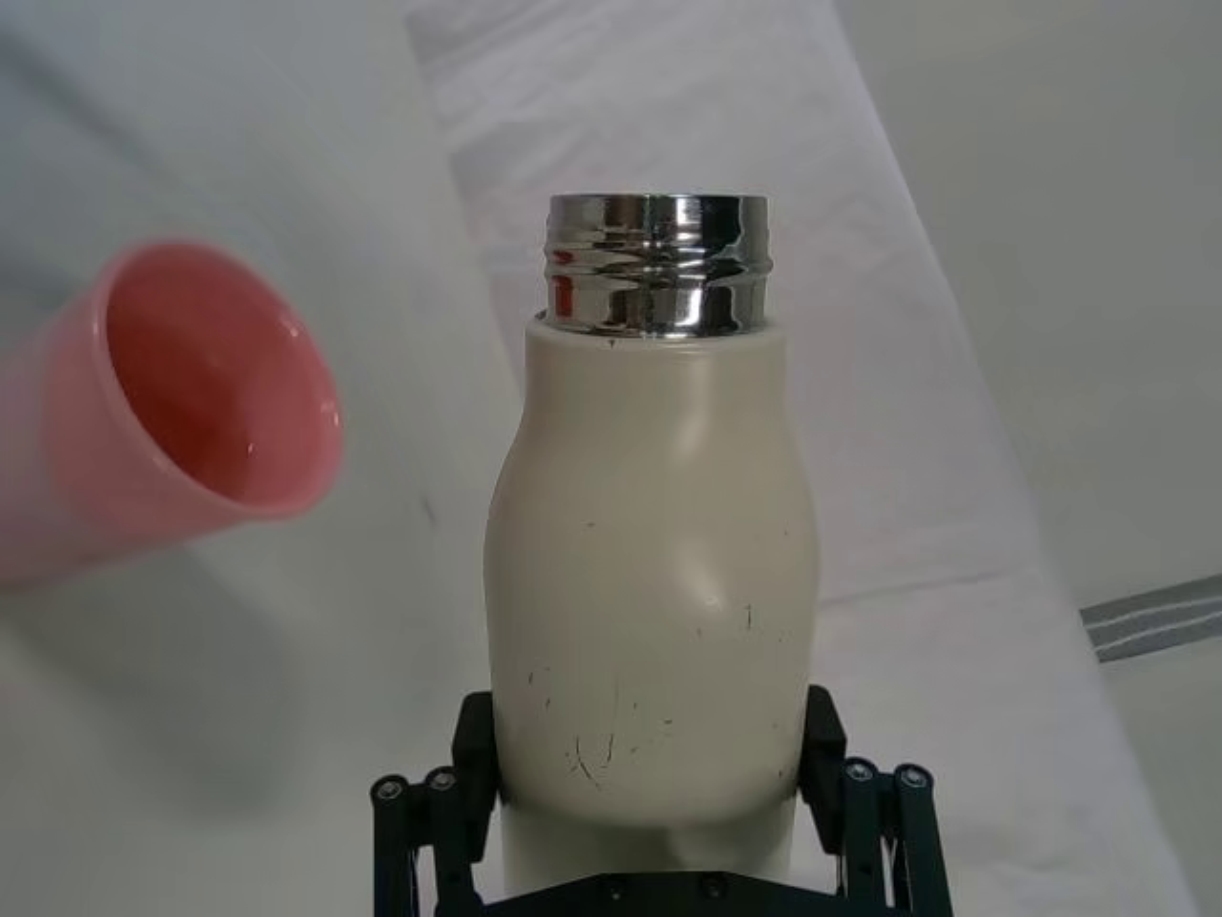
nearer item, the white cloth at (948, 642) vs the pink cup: The pink cup
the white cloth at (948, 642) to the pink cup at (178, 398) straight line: 483 millimeters
